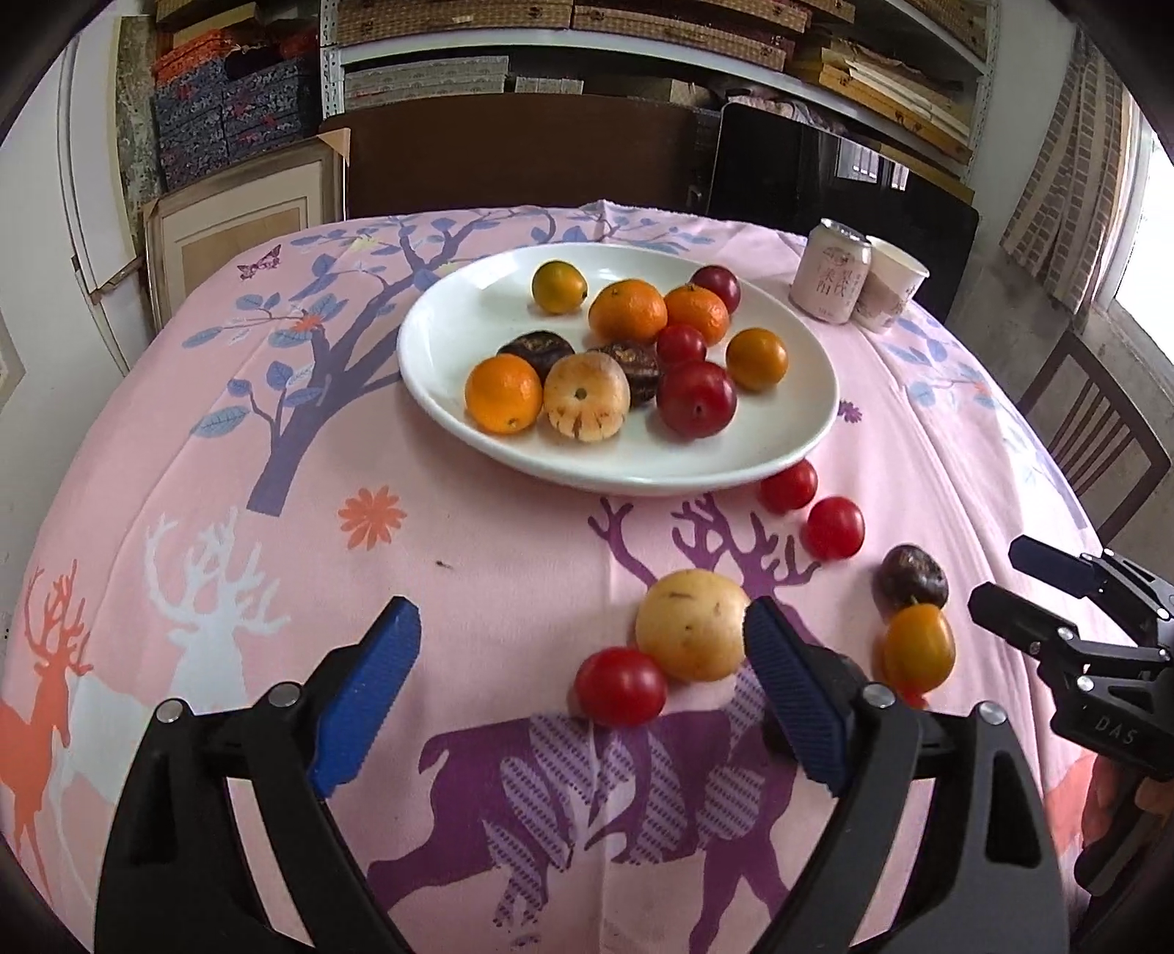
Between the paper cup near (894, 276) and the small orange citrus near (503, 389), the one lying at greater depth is the paper cup.
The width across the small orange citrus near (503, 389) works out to 3.4 cm.
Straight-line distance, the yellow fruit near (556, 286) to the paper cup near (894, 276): 31.6 cm.
